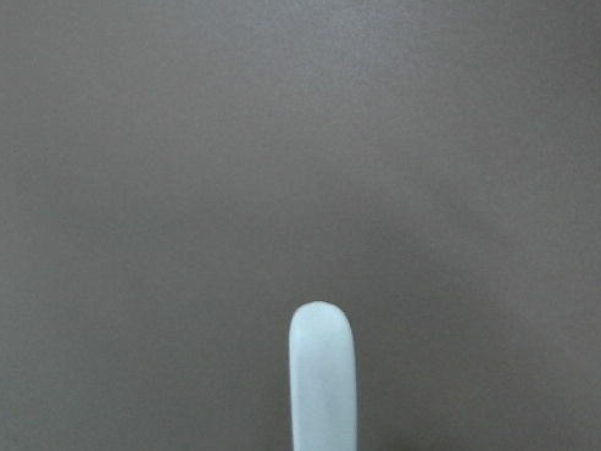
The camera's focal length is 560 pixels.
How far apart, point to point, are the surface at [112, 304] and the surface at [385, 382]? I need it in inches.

about 5 in

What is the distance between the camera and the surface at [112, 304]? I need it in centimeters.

about 27 cm

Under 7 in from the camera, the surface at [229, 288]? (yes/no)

no

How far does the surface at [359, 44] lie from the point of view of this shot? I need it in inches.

about 10 in

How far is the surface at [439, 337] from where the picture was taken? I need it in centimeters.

about 23 cm

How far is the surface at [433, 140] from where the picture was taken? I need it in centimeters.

about 24 cm

